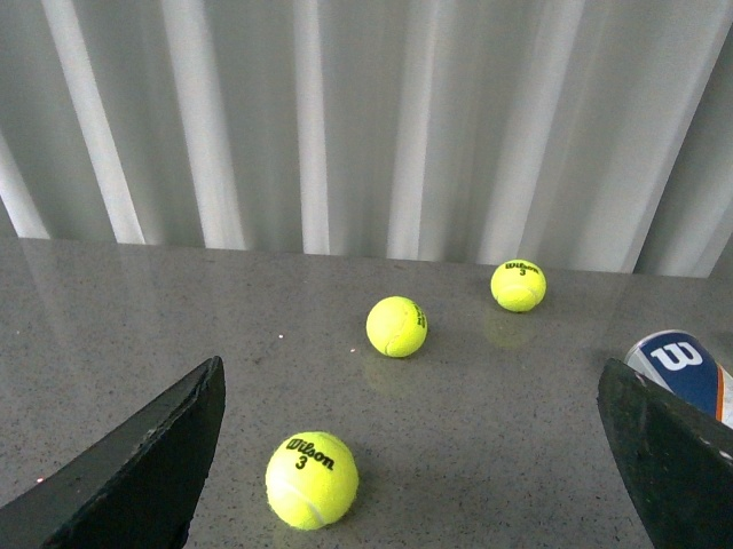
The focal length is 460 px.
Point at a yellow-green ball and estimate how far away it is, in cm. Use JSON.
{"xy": [518, 280], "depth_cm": 57.4}
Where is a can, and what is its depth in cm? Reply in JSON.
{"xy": [670, 357], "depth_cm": 37.0}
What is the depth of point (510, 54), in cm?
56.4
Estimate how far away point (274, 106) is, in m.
0.618
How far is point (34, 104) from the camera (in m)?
0.621
